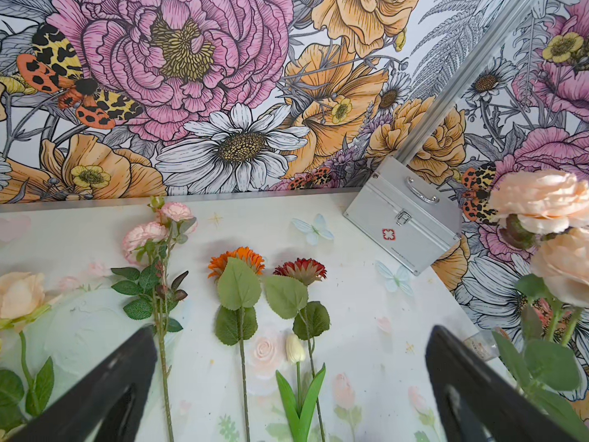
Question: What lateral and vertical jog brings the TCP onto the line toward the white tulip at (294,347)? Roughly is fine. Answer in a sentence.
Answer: Getting the TCP in line with the white tulip at (294,347) takes 0 millimeters left and 343 millimeters down.

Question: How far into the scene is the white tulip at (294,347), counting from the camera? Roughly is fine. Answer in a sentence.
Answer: From the viewpoint of this photo, the white tulip at (294,347) is 461 millimeters away.

